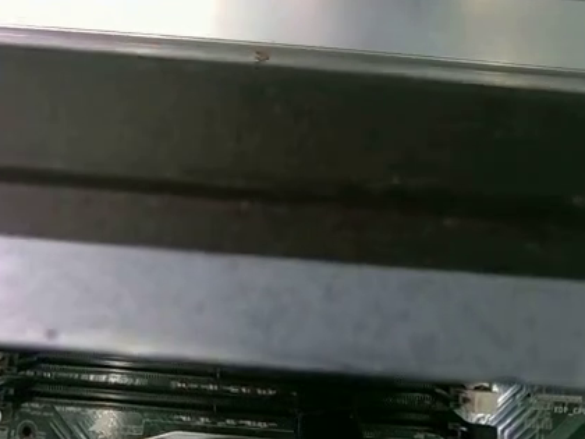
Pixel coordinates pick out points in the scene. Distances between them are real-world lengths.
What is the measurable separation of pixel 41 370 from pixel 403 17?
185 mm

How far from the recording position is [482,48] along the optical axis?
0.722 feet

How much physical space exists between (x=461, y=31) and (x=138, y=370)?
0.18m

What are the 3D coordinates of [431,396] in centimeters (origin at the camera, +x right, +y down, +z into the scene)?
(4.4, 5.6, 17.5)

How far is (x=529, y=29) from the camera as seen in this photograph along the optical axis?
22.1cm

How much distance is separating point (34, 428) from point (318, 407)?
9.5cm

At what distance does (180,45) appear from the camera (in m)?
0.22

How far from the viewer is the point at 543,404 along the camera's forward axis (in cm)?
18.0

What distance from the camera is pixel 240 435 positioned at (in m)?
0.18

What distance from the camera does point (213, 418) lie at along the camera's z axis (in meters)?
0.18

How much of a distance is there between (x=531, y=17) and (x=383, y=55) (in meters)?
0.06

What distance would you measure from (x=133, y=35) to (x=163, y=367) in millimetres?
128

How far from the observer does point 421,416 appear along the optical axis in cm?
17.6

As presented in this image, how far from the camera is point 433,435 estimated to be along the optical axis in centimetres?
17.8

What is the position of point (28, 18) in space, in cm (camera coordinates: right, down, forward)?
(-10.5, -8.0, 21.5)

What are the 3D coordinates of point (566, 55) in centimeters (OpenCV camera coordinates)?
(11.1, -6.7, 22.1)

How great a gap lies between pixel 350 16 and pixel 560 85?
0.09 metres

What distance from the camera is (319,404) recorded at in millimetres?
149
